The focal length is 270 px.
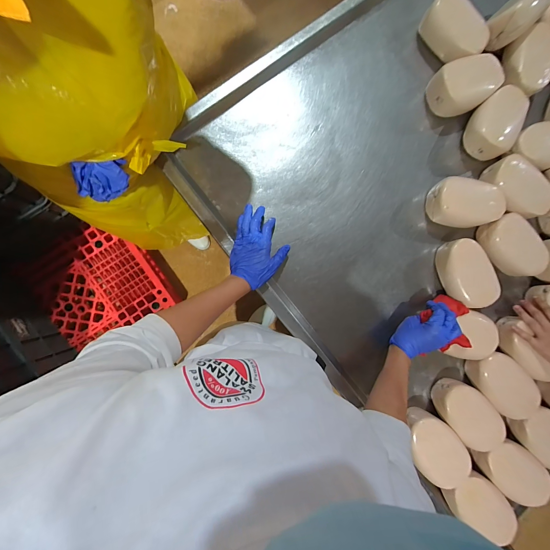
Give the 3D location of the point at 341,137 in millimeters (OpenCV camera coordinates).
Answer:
(149, -309, 611)

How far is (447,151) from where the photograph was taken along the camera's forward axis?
0.64 metres

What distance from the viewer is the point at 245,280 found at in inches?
20.09

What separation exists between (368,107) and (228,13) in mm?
1262

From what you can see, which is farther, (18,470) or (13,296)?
(13,296)

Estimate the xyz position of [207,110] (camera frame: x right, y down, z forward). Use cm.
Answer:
(-13.9, -33.8, 57.0)

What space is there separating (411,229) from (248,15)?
4.880 feet

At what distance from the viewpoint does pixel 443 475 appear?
0.53m

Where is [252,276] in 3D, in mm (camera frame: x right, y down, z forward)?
(-43, 4, 517)

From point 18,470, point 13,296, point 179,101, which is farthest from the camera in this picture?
point 13,296

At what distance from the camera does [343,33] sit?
1.983 feet

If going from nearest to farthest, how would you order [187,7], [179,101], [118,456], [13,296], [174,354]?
[118,456] < [174,354] < [179,101] < [13,296] < [187,7]

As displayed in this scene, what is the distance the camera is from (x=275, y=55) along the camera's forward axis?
1.893 ft

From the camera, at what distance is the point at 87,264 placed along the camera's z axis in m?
1.15

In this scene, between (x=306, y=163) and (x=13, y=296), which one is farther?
(x=13, y=296)

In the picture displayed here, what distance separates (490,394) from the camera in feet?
1.87

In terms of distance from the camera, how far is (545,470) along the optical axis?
567 millimetres

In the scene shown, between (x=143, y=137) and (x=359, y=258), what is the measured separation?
1.509 feet

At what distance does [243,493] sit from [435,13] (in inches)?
34.96

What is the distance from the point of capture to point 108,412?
17.1 cm

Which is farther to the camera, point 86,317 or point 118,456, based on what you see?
point 86,317

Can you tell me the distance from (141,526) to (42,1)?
0.42 m

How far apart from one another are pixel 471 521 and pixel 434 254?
0.54m
